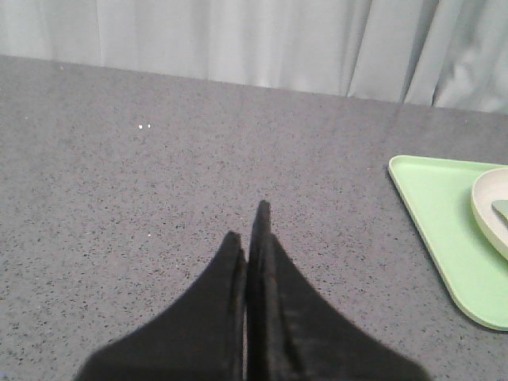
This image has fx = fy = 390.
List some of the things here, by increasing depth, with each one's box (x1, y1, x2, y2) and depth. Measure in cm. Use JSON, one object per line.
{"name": "white plate", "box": [471, 168, 508, 260], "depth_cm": 50.9}
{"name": "green cutting board", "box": [389, 156, 508, 331], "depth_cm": 51.2}

